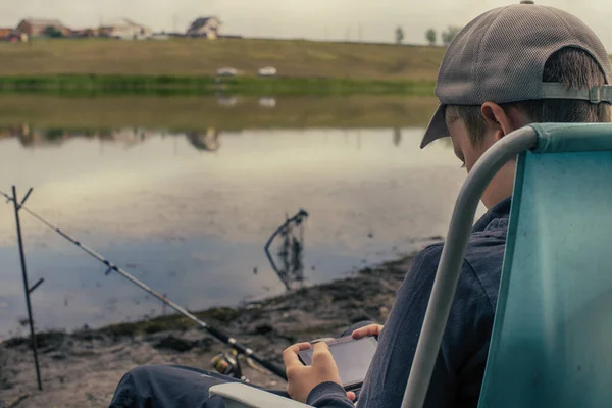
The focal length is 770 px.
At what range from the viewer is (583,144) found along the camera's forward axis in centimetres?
93

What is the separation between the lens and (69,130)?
41.0 metres

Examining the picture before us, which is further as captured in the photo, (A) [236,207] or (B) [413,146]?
(B) [413,146]

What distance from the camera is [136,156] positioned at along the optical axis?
2627 cm

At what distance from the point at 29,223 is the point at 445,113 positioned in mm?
12426

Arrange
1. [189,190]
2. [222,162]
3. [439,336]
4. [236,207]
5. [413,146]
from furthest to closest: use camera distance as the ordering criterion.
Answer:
1. [413,146]
2. [222,162]
3. [189,190]
4. [236,207]
5. [439,336]

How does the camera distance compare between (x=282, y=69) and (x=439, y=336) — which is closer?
(x=439, y=336)

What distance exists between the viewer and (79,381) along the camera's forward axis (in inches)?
195

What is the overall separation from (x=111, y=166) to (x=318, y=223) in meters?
12.1

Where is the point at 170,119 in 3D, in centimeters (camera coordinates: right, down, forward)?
(-874, -544, 5000)

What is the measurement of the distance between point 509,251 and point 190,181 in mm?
19213

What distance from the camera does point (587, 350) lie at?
101cm

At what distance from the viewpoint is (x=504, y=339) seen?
935 mm

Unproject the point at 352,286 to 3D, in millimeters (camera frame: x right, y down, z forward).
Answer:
(457, 809, 7617)

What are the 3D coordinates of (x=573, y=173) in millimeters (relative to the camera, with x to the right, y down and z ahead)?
(327, -37, 945)

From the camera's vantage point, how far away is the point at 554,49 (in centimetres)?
116

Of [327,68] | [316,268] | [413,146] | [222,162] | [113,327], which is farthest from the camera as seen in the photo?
[327,68]

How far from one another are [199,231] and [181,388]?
35.4 feet

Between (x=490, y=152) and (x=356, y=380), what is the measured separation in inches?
34.1

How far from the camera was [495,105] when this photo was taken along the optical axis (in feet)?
3.89

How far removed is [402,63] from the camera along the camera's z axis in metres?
68.9

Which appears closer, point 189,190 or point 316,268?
point 316,268

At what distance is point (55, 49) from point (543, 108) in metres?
68.3
